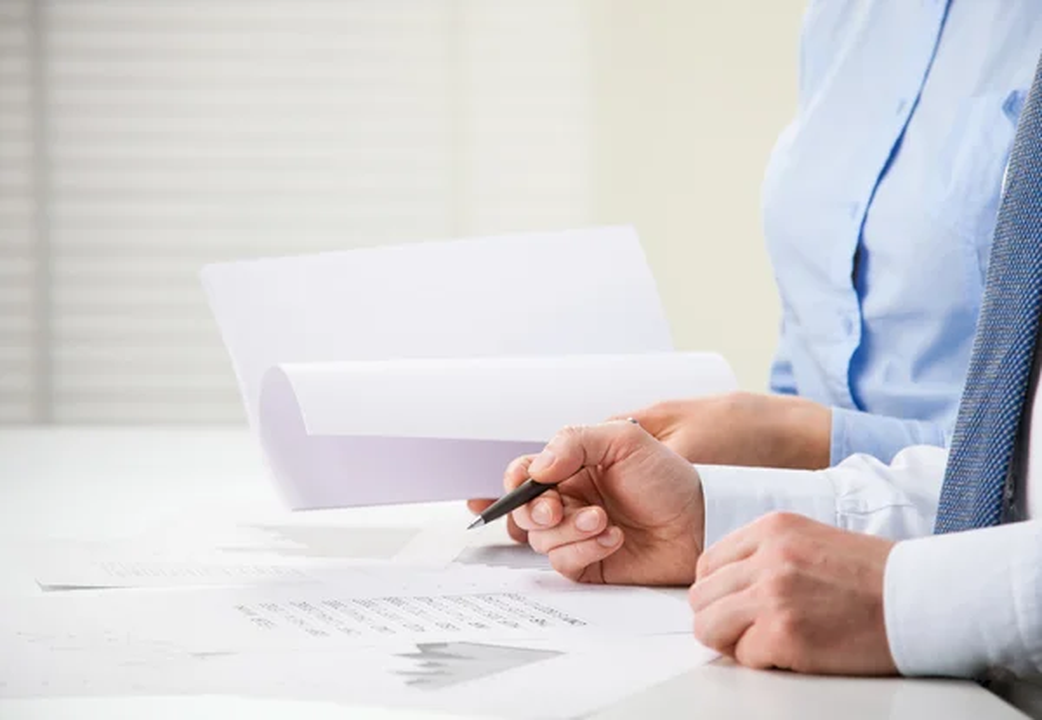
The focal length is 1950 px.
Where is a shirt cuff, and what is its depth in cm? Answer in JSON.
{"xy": [761, 497], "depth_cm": 100.6}
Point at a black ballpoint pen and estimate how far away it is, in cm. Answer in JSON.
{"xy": [514, 498], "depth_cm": 98.8}
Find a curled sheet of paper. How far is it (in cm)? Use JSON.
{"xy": [454, 321], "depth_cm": 122.5}
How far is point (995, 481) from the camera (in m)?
0.877
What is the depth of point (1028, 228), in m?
0.886
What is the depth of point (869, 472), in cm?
102.7
